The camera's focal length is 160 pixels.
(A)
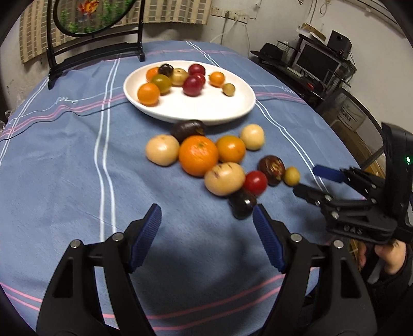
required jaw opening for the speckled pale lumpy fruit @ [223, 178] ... 41 mm.
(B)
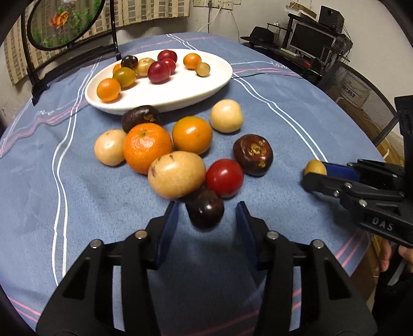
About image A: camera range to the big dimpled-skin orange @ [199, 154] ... 167 mm.
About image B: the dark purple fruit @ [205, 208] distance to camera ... 103 mm.
